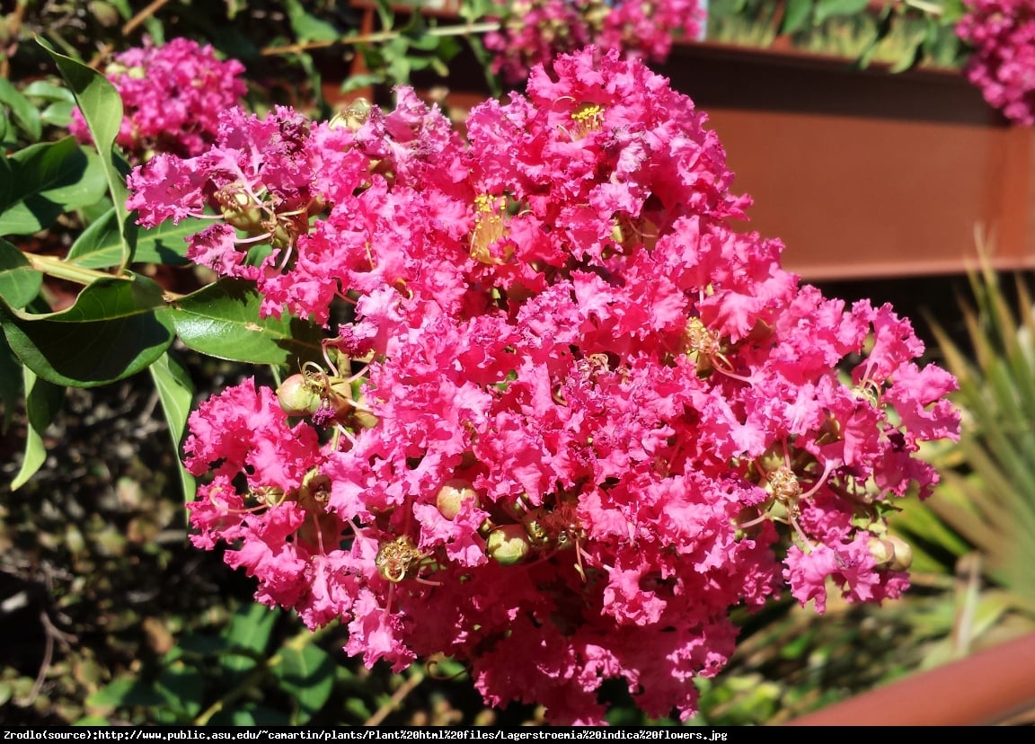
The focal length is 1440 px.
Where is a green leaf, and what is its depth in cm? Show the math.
Location: (101, 132)
Edge pixels: (38, 38), (128, 263)
Apparent span = sqrt((128 - 38)^2 + (263 - 38)^2) = 242 px
True span ≈ 5.5 cm
Distance from the camera = focal length * true span / apparent span = 1440 * 5.5 / 242 = 32.7 cm
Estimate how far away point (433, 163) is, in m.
0.32
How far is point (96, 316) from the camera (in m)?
0.30
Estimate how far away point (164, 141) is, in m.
0.43
